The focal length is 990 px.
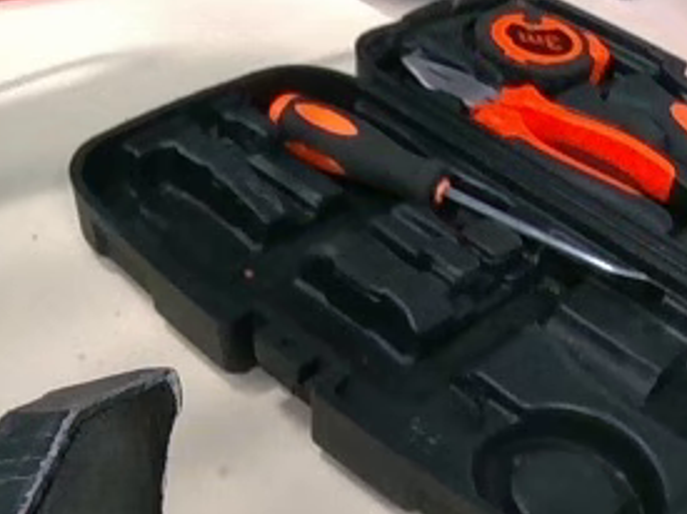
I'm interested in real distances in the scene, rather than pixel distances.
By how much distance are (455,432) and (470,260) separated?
7.7cm

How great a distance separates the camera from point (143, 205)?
36.3 centimetres

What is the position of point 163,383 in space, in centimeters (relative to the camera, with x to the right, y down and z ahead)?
(-1.8, 1.3, 10.1)

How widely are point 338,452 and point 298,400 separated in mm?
30

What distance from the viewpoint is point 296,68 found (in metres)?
0.418

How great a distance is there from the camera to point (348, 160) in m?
0.381

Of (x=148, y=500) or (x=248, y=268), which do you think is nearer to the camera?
(x=148, y=500)

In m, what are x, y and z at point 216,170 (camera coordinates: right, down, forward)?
(-0.045, -0.030, 0.365)

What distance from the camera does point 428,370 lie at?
308mm

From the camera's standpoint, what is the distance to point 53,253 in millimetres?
357

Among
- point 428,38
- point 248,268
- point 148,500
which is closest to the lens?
point 148,500

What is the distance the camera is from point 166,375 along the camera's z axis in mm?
103

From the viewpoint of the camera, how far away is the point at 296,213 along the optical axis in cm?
36.5

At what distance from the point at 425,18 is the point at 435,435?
0.826 ft

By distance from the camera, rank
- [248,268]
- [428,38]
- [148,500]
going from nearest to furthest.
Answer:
[148,500] → [248,268] → [428,38]

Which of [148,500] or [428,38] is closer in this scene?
[148,500]

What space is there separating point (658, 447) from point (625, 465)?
1.4 cm

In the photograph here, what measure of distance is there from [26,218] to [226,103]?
0.297ft

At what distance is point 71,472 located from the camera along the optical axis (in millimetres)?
72

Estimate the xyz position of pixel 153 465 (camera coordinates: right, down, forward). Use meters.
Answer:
(-0.019, 0.021, 0.096)

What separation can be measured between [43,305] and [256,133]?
107mm

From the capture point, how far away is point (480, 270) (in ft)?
1.134
